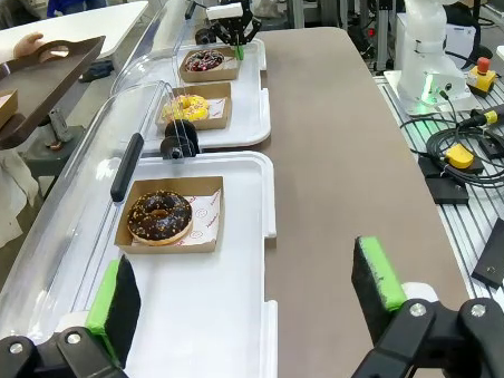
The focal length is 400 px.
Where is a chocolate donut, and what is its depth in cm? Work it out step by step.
Pixel: (161, 215)
Endpoints: (128, 217), (191, 217)
Apparent size = 191 - 128 = 63 px
Physical size ≈ 9.0 cm
Distance from the camera = focal length × physical size / apparent size = 400 × 9.0 / 63 = 57.1 cm
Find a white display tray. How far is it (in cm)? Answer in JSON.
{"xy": [248, 127], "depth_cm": 73.1}
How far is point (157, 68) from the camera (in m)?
0.604
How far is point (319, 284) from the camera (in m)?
0.462
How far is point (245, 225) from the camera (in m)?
0.549
